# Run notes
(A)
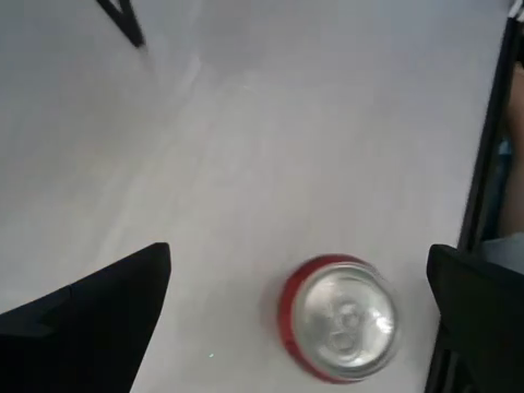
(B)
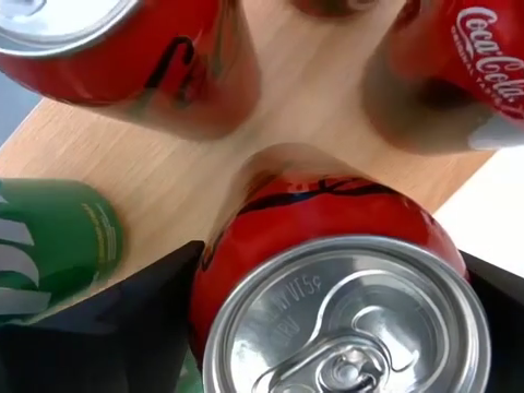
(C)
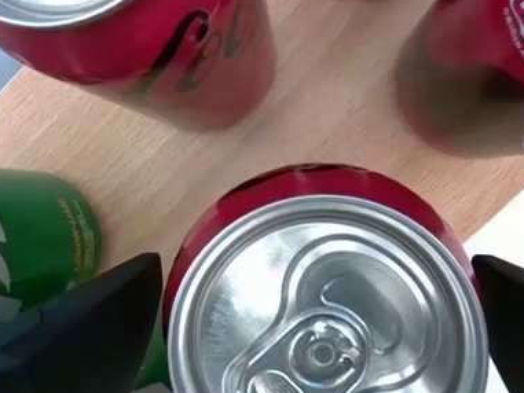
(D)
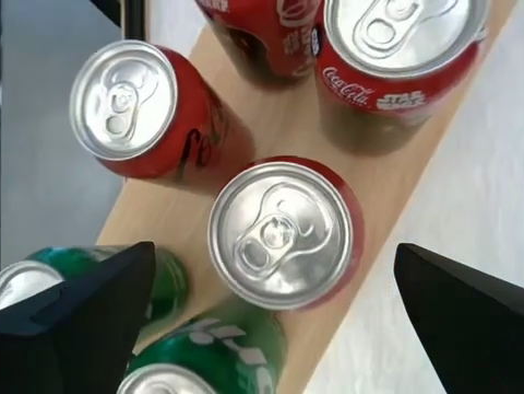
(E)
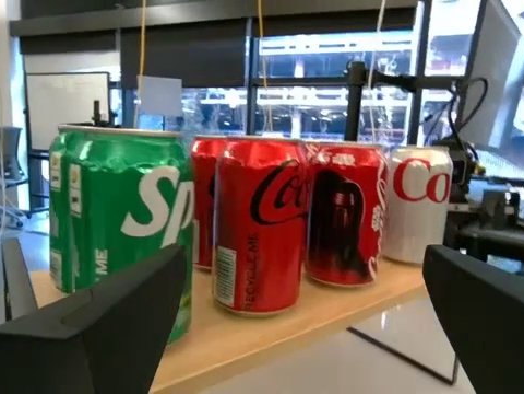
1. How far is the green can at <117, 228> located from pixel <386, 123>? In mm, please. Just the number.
3525
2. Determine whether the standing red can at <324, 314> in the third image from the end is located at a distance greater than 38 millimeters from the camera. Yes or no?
Yes.
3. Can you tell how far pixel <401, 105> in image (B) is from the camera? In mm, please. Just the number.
130
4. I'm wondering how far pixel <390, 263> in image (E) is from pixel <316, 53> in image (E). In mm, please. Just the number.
3507
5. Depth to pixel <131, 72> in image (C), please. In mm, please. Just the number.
91
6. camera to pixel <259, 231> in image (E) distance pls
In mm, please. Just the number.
228
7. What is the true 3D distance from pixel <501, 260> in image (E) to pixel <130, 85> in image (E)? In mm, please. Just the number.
4038
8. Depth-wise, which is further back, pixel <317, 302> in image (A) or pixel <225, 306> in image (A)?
pixel <225, 306> in image (A)
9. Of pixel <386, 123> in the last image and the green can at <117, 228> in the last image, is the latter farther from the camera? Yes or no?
No.
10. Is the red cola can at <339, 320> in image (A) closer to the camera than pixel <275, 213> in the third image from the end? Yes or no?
No.
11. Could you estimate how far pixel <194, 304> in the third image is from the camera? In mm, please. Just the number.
81
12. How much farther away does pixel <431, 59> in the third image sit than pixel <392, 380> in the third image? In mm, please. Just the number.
58
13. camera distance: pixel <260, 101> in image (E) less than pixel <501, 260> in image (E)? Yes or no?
No.
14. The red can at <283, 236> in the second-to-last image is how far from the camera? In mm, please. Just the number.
131
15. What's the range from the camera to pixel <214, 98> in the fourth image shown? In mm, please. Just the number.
177
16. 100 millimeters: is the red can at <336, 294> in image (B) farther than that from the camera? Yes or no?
No.
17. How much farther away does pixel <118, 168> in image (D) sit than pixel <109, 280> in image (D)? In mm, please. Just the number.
78
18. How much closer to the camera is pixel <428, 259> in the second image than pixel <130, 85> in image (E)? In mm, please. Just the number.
3955
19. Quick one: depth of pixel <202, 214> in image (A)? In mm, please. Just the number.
312
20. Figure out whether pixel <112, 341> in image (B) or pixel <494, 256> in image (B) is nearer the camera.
pixel <112, 341> in image (B)
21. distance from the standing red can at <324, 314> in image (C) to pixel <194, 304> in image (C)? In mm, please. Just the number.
24
